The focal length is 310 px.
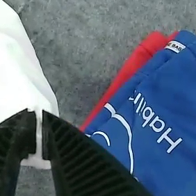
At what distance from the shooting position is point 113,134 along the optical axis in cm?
31.0

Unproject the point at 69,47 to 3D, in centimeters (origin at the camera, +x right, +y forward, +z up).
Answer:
(-2.9, 32.1, 5.3)

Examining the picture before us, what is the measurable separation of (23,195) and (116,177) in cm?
24.6

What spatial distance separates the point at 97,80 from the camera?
339 mm

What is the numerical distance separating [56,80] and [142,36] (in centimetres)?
11.2

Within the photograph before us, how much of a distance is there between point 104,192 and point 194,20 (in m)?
0.341

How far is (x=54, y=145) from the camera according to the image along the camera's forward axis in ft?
0.378

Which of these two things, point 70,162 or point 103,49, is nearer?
point 70,162

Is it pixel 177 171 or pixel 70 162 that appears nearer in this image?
pixel 70 162

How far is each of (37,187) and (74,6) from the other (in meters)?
0.190

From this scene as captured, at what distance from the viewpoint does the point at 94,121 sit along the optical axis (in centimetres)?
32.0

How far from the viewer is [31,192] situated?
322mm

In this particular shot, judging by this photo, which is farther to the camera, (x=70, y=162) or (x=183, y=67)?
(x=183, y=67)

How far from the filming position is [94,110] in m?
0.334

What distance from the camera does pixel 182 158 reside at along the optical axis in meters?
0.336

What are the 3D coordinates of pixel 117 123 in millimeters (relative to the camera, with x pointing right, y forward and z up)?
(18, 314, -25)

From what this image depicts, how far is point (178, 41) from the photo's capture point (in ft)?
1.072
